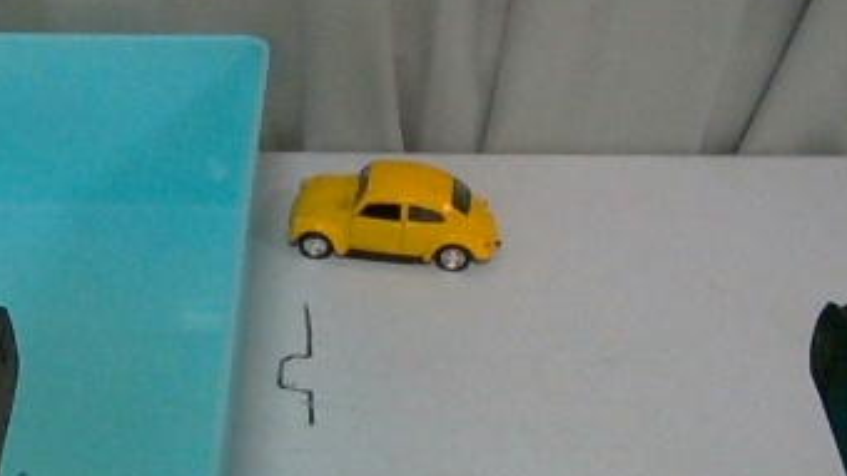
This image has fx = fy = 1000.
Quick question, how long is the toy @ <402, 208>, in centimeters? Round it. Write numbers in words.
ten centimetres
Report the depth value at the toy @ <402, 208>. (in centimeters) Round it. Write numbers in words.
forty-nine centimetres
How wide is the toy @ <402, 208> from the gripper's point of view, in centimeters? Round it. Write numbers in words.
five centimetres
